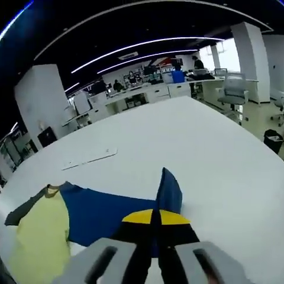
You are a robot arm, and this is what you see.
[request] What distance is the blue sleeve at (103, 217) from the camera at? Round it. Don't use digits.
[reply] Twenty-two centimetres
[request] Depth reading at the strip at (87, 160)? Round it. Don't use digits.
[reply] Forty-six centimetres
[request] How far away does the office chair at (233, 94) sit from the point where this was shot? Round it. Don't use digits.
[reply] One hundred seventy-five centimetres
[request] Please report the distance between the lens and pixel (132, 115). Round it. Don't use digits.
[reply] Eighty centimetres
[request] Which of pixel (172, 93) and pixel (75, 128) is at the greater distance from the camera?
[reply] Pixel (75, 128)
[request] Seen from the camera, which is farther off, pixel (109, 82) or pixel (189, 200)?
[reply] Pixel (109, 82)
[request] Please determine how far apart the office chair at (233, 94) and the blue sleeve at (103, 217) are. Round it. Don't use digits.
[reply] Two hundred fifty-six centimetres
